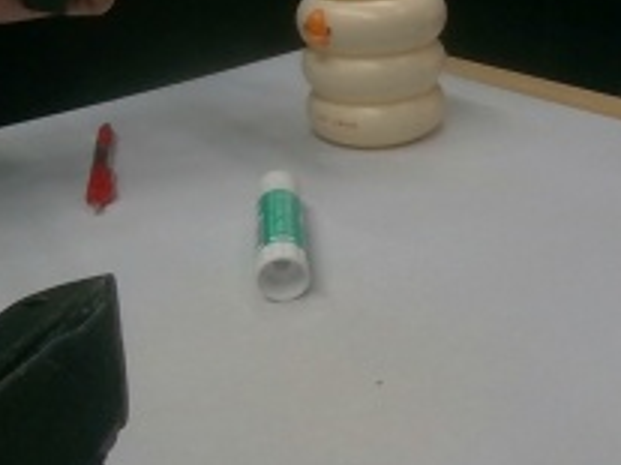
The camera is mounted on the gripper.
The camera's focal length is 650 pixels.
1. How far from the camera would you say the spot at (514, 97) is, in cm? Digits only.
52.9
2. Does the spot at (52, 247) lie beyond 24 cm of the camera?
Yes.
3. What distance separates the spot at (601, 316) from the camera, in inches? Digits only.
10.9
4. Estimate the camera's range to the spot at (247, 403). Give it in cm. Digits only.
25.7
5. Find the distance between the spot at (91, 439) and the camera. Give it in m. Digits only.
0.080
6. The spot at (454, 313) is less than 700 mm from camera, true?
Yes.
